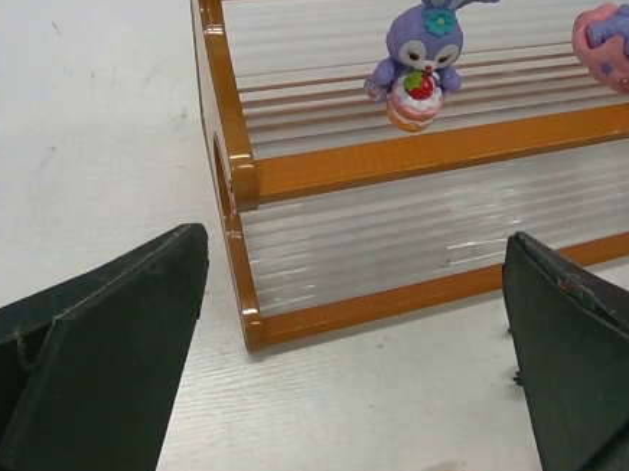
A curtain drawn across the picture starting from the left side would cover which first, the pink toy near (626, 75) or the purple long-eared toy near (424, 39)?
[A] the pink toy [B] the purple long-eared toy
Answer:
B
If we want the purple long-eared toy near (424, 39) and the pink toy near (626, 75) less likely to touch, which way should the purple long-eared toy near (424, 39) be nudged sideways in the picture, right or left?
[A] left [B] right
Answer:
A
